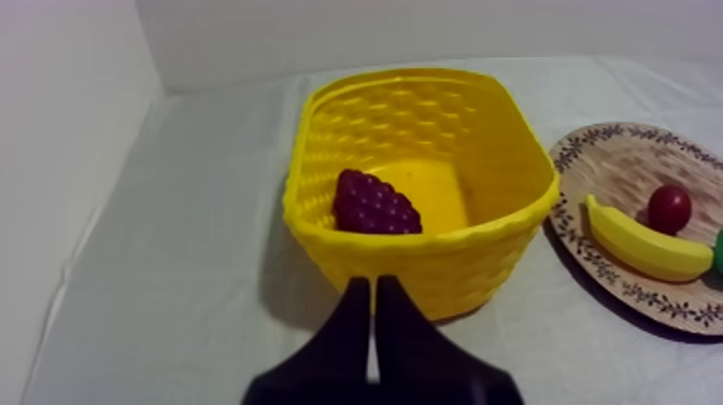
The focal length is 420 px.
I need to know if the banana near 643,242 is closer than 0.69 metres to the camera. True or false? true
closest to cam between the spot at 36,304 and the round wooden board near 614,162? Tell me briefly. Closer: the spot at 36,304
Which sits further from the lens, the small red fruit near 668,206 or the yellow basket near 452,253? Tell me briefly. The small red fruit.
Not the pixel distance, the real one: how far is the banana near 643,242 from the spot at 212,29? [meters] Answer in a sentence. That's roughly 0.665 metres.
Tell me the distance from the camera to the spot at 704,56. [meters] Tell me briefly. Depth: 0.646 metres.
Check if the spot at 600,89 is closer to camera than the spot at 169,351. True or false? false
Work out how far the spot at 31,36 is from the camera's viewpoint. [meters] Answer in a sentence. It's roughly 0.318 metres from the lens.
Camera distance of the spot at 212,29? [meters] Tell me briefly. About 0.611 metres from the camera.
